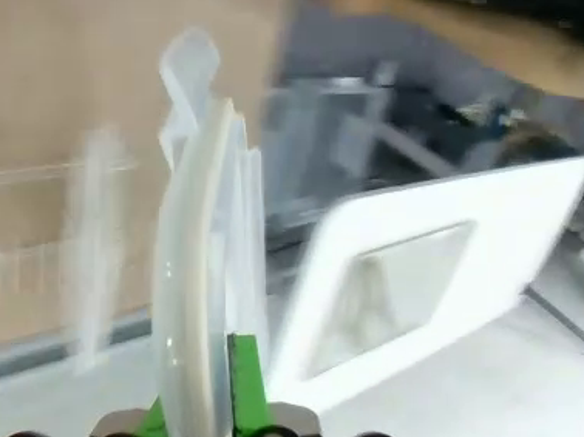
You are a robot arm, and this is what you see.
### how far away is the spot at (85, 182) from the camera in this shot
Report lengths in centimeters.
From where the picture was taken, the spot at (85, 182) is about 51.4 centimeters away.

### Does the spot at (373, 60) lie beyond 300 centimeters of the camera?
Nope.

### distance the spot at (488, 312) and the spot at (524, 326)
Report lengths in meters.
The spot at (488, 312) and the spot at (524, 326) are 1.296 meters apart.

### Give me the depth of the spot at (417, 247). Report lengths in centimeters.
Measured from the camera, the spot at (417, 247) is 111.8 centimeters away.

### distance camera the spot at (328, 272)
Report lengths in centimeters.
The range from the camera to the spot at (328, 272) is 93.0 centimeters.

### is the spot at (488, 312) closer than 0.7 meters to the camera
Nope.

